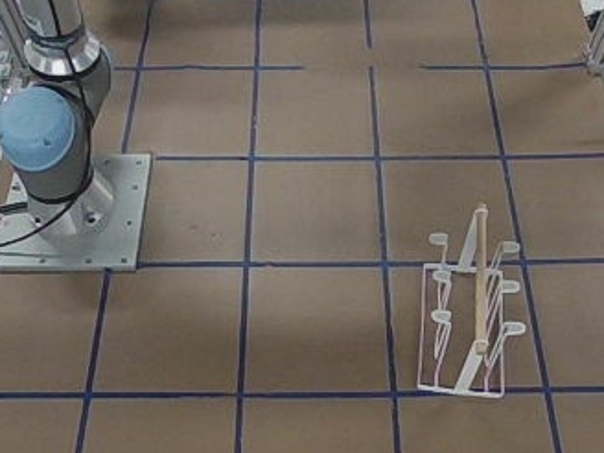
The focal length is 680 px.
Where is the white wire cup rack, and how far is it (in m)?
(459, 336), 1.105 m
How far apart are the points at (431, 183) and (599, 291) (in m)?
0.35
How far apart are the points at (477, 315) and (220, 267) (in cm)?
46.6
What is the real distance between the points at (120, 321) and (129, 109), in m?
0.48
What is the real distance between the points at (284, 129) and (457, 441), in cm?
68.7
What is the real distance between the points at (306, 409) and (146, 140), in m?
0.63
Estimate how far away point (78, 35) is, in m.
1.03
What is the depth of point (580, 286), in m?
1.16
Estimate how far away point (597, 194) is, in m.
1.25
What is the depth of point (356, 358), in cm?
109.3
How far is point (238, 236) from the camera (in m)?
1.21
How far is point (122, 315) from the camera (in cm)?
113.4
